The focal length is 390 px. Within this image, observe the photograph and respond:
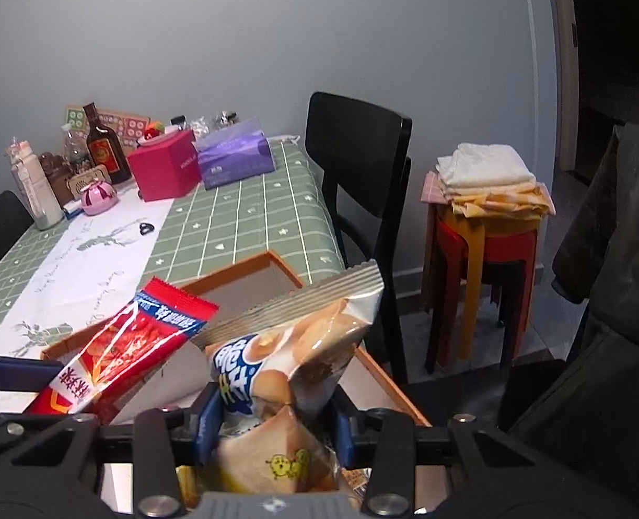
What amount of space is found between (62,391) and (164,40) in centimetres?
99.0

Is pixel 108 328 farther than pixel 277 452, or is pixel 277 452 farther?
pixel 108 328

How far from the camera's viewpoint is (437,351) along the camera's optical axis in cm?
109.6

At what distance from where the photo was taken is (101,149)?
94.3 cm

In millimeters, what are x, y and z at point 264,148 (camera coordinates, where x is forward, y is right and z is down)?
(765, -106, -225)

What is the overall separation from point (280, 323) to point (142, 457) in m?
0.066

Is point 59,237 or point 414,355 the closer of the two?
point 59,237

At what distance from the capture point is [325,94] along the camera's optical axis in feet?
2.661

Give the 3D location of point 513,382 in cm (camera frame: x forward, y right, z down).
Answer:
(63.4, 36.5, 21.5)

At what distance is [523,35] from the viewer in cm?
94.3

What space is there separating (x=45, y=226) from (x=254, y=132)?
588 mm

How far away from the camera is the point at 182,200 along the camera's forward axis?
2.504ft

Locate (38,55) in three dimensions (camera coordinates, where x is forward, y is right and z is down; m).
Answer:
(0.784, -0.761, -0.615)

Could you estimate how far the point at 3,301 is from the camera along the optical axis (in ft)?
1.884

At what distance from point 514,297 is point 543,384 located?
1.273 feet

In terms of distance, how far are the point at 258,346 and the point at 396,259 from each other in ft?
4.021

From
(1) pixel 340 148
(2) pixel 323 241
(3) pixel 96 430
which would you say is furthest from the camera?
(1) pixel 340 148

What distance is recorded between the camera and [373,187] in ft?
2.103

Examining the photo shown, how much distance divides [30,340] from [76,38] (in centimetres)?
83.9

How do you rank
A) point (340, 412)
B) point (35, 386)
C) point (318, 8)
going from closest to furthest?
point (340, 412) → point (35, 386) → point (318, 8)

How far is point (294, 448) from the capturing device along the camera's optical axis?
0.094 meters

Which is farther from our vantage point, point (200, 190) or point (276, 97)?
point (276, 97)

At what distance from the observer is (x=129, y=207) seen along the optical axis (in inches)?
31.66
